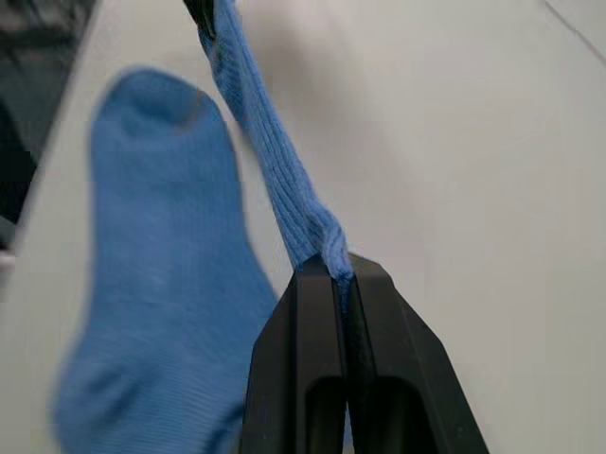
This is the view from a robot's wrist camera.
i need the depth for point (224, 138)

around 20.8 centimetres

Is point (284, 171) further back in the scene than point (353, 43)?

no

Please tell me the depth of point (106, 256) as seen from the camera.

around 17.2 centimetres

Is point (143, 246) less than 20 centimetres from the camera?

yes

